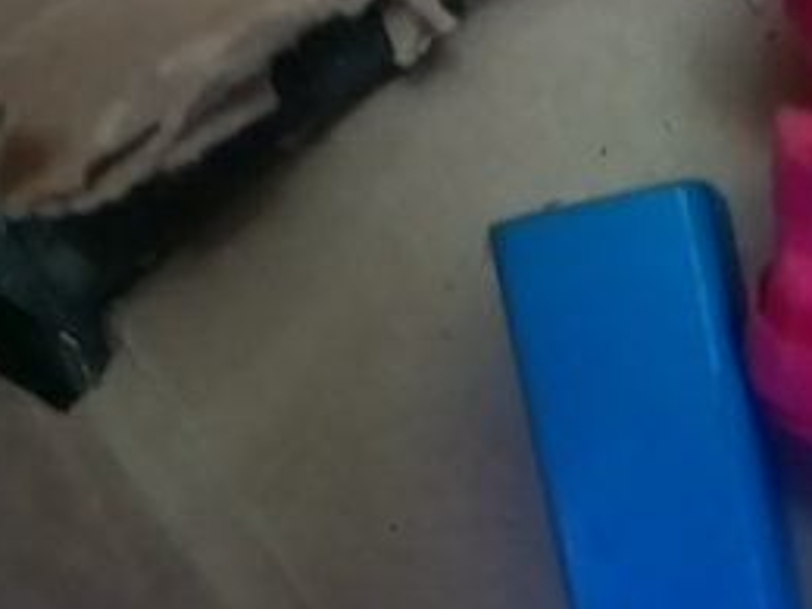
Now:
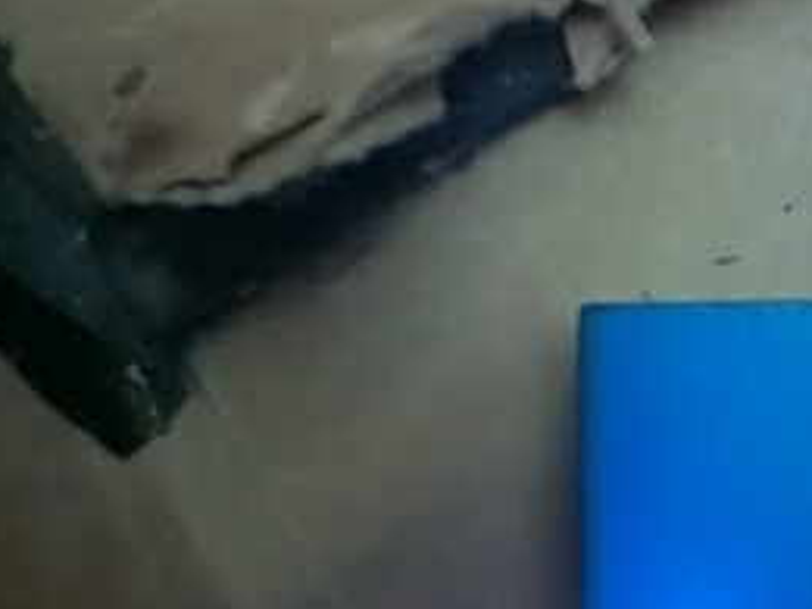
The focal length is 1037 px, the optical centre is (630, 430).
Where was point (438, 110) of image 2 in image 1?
[272, 103]
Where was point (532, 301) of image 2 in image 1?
[392, 250]
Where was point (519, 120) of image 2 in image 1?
[362, 93]
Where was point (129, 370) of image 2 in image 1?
[61, 335]
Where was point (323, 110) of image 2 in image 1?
[158, 123]
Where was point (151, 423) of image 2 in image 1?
[84, 379]
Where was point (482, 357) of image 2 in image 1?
[353, 303]
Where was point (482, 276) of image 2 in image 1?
[346, 232]
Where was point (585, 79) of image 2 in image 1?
[404, 58]
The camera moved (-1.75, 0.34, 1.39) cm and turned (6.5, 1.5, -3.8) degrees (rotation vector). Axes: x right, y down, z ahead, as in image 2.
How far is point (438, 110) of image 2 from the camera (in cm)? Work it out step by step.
In image 1: (272, 103)
Lens distortion: small
Without the rotation = (272, 103) rotated by (-6.5, -1.5, 3.8) degrees = (271, 203)
Disparity in x = 271 − 438 = -167 px
Pixels from centre = 271 − 630 = -359 px
Depth = (focal length × move right − pixels from centre × move ahead) / disparity = (1037 × (-1.75) − (-359) × 1.39) / (-167) = (-1814.75 − (-499.01)) / (-167) = -1315.74 / (-167) = 7.9 cm
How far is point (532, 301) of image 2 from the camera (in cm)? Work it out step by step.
In image 1: (392, 250)
Lens distortion: small
Without the rotation = (392, 250) rotated by (-6.5, -1.5, 3.8) degrees = (375, 352)
Disparity in x = 375 − 532 = -157 px
Pixels from centre = 375 − 630 = -255 px
Depth = (focal length × move right − pixels from centre × move ahead) / disparity = (1037 × (-1.75) − (-255) × 1.39) / (-157) = (-1814.75 − (-354.45)) / (-157) = -1460.3 / (-157) = 9.3 cm
